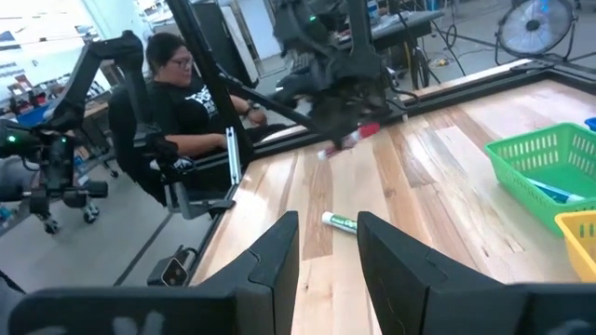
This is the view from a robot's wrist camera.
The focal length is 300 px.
In the camera's view, would moving the gripper a little to the right bring it sideways nearer to the green marker at pixel column 333, row 220?
yes

After applying np.flipud to the image, which would appear lower, the green marker at pixel column 333, row 220 or the pink marker at pixel column 328, row 154?
the pink marker

